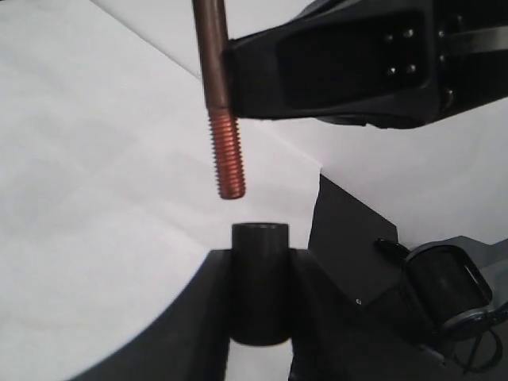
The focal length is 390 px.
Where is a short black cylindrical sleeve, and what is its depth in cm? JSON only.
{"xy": [259, 270], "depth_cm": 10.8}
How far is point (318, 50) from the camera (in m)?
0.134
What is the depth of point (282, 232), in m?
0.113
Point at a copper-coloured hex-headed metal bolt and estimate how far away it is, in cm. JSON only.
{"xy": [222, 118], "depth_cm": 13.9}
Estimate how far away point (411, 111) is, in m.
0.140
